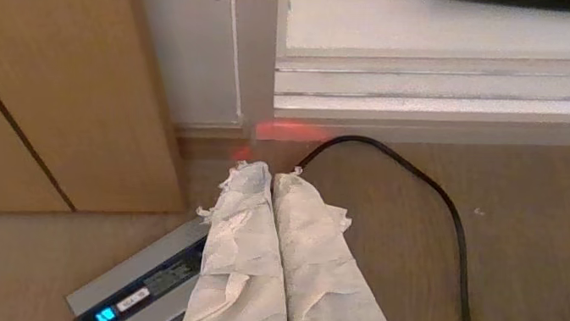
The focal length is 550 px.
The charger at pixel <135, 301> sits 67 centimeters from the camera.
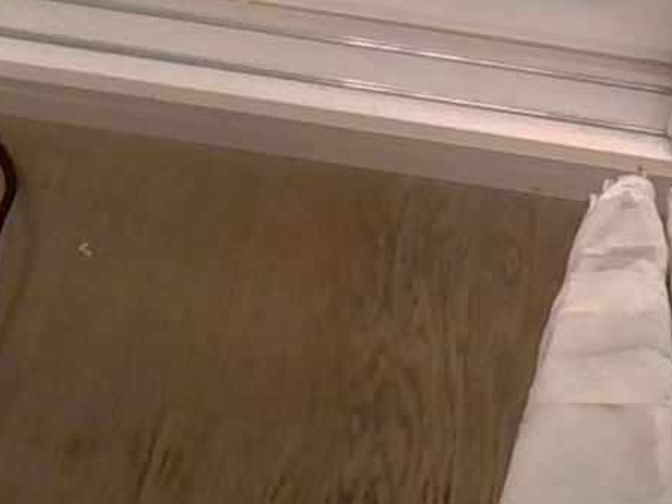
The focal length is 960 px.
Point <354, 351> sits 76 centimeters from the camera.
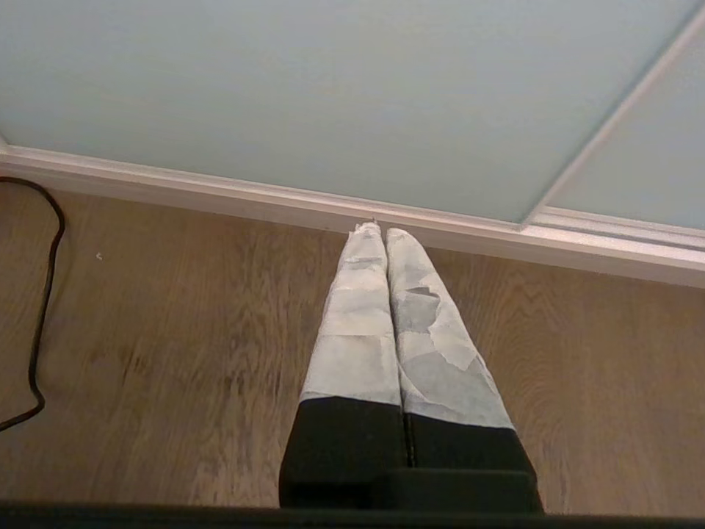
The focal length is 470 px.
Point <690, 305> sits 85 centimeters from the camera.
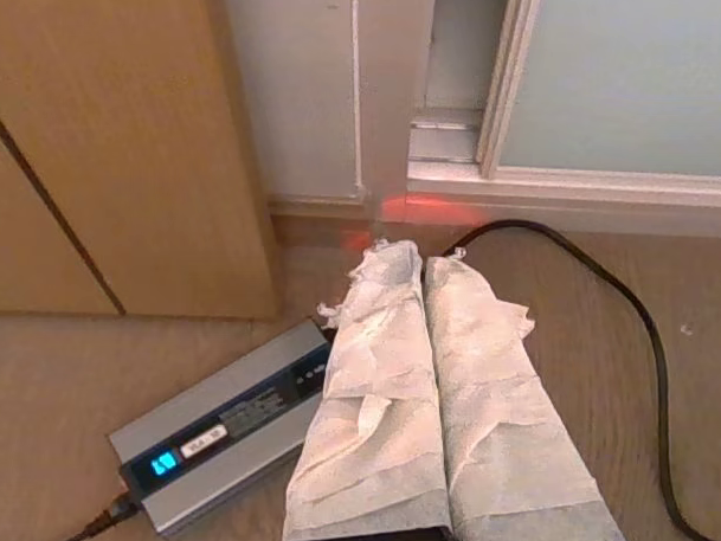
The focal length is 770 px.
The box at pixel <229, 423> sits 69 centimeters from the camera.
